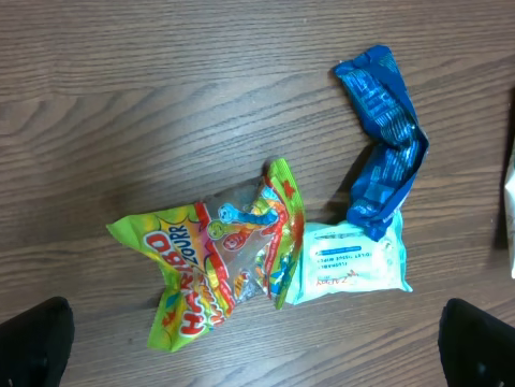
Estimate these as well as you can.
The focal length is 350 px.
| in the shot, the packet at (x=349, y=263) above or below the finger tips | above |
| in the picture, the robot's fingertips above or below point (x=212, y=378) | above |
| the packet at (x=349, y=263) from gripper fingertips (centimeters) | 25.7 |
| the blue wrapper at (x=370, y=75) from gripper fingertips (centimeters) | 28.4 |
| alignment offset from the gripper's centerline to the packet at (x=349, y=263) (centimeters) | 9.3 right, then 13.3 down |
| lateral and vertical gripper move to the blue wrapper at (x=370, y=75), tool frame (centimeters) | 10.8 right, then 3.0 up |
